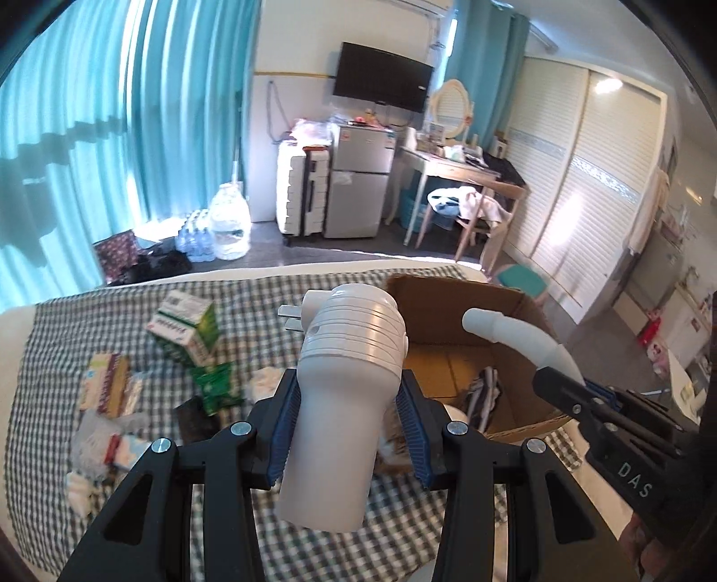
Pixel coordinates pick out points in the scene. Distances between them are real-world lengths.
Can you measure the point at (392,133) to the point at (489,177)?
About 0.78 m, straight-line.
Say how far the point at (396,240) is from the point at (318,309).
~2.02 m
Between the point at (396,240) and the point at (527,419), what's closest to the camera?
Should be the point at (527,419).
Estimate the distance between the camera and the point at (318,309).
The point at (318,309) sits about 0.12 m away.
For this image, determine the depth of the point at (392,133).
1.49 m or so.
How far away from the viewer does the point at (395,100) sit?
The point at (395,100) sits about 1.57 m away.
